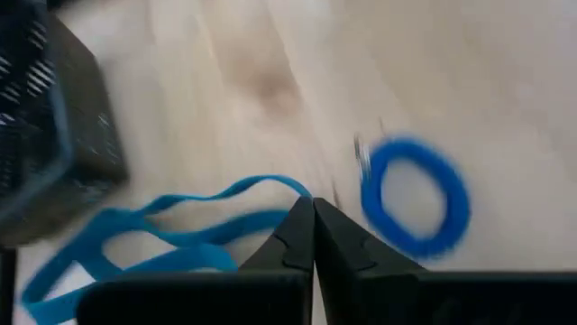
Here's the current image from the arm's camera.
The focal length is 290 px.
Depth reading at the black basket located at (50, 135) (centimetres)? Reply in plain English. Roughly 23.7 cm.
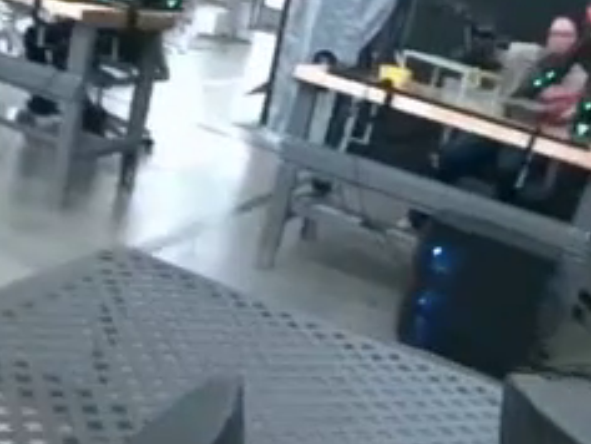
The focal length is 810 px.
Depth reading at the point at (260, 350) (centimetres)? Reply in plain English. Roughly 40.1 cm.
